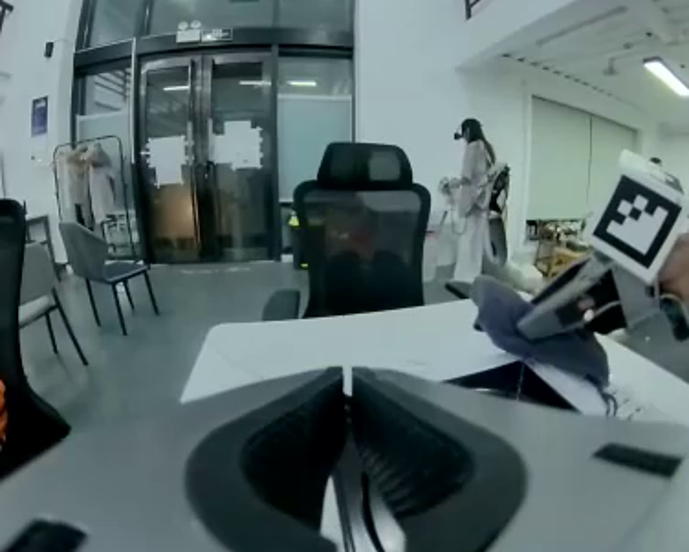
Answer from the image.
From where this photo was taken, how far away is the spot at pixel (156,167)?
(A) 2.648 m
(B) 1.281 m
A
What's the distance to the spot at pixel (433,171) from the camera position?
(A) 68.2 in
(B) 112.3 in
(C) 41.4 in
B
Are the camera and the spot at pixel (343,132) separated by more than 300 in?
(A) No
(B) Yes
A
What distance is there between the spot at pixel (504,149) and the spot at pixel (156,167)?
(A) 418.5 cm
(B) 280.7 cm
A
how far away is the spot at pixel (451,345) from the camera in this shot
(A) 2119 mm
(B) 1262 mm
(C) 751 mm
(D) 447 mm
D
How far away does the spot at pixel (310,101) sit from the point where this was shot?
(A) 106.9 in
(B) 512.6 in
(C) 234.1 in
A
